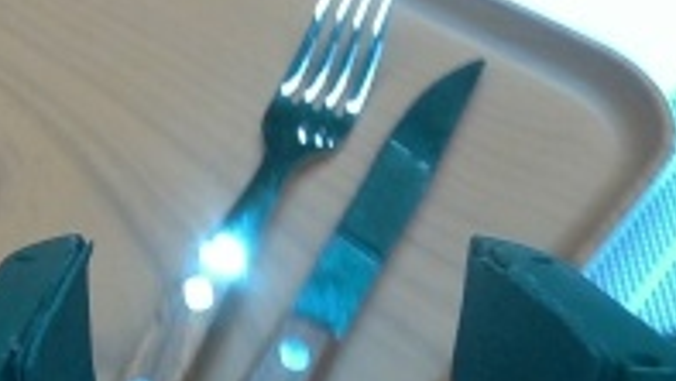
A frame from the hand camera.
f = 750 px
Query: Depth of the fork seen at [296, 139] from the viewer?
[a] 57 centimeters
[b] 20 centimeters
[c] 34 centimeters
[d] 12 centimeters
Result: b
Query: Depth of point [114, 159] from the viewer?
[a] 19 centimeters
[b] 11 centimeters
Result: a
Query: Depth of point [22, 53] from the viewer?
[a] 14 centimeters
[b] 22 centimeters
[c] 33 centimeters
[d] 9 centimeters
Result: b
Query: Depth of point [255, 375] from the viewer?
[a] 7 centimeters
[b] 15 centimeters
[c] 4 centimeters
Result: b
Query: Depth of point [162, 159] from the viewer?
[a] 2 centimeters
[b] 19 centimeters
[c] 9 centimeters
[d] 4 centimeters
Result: b
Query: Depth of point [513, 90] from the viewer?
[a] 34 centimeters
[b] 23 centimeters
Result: b
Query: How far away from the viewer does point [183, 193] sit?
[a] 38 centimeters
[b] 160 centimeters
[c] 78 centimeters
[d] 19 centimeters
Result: d
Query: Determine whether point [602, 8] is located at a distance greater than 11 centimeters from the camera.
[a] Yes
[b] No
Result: a
